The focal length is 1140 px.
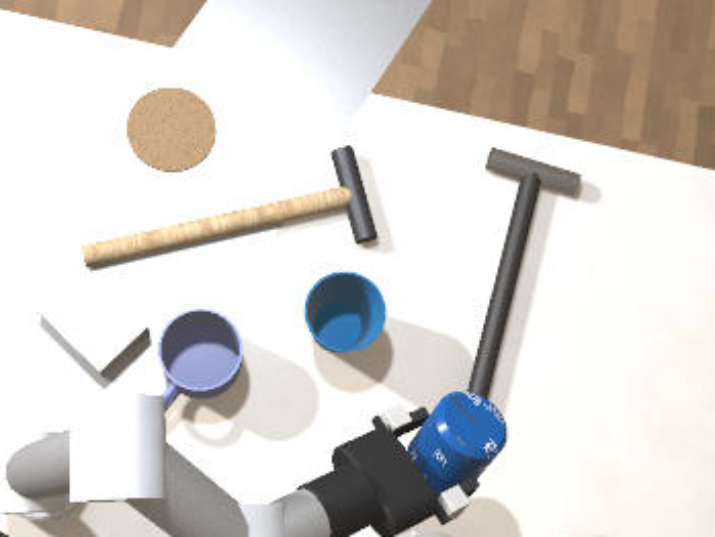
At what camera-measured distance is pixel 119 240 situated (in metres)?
1.274

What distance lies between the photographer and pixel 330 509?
3.167 feet

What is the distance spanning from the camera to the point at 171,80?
134.7 cm

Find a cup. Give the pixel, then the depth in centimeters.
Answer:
[345,312], 130.5 centimeters

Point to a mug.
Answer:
(199, 355)

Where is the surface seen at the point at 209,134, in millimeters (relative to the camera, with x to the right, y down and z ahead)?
(-169, -154, 1333)

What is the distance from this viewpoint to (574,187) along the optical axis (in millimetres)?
1347

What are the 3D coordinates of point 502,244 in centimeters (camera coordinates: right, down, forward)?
(17.2, -2.8, 134.7)

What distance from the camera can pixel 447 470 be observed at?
1050 millimetres

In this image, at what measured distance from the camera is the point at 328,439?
4.182ft

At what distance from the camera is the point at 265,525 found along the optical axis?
0.923 meters

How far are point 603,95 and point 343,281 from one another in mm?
1044

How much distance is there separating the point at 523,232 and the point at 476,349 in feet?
0.482

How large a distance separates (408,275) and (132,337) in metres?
0.322

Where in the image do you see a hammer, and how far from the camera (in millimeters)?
(250,218), 1295 millimeters

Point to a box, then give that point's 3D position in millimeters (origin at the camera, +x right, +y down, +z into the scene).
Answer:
(93,320), at (-282, 56, 1233)

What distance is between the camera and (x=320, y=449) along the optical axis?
4.170ft
